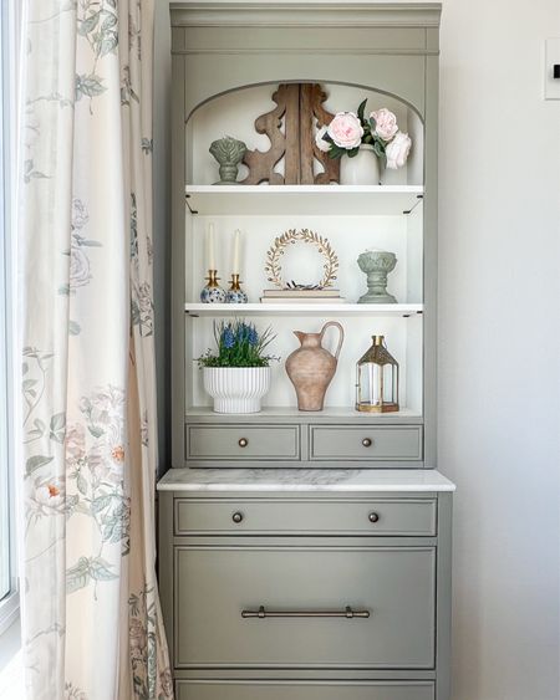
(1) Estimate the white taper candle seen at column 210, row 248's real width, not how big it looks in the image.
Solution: 0.02 meters
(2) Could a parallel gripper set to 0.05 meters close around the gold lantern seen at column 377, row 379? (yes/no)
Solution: no
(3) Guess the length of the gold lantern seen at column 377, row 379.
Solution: 0.21 meters
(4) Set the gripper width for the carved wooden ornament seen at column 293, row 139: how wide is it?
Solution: 0.26 meters
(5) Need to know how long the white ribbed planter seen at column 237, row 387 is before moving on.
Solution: 0.18 meters
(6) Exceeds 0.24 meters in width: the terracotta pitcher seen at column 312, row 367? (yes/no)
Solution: no
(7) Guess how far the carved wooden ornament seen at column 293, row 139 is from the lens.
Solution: 2.74 meters
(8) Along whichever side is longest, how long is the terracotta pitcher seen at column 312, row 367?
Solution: 0.25 meters
